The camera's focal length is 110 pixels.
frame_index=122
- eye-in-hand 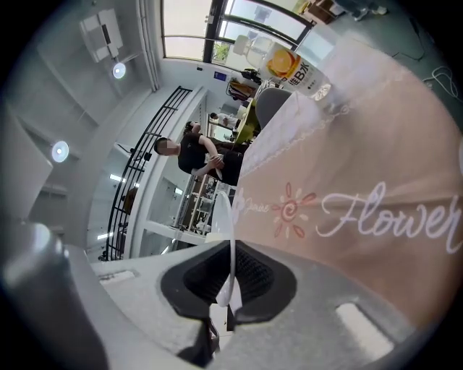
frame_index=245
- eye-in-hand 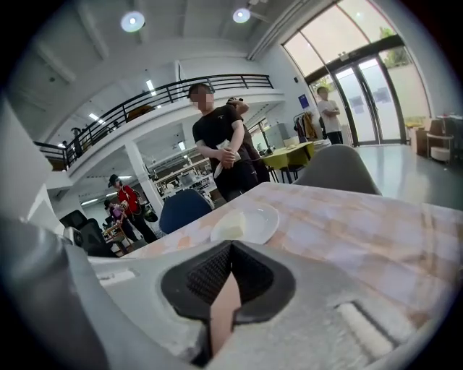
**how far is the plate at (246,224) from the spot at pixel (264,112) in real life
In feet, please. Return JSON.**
{"estimate_ft": 17.3}

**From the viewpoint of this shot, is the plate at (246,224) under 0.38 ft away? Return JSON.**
{"estimate": false}

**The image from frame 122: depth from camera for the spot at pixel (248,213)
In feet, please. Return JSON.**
{"estimate_ft": 1.2}

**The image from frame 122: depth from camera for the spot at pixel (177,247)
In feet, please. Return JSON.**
{"estimate_ft": 14.4}

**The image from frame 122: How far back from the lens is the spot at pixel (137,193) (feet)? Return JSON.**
{"estimate_ft": 7.6}

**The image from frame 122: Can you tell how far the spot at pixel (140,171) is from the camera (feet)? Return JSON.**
{"estimate_ft": 8.7}

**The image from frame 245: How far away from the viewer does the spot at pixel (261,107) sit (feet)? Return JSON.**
{"estimate_ft": 12.3}

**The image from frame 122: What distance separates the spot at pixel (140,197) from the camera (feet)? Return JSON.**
{"estimate_ft": 7.7}

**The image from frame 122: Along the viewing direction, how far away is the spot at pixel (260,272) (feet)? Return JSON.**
{"estimate_ft": 0.2}

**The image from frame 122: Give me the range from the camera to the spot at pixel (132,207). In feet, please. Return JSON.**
{"estimate_ft": 7.4}

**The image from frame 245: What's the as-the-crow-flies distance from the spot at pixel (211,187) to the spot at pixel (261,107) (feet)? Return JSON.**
{"estimate_ft": 12.1}

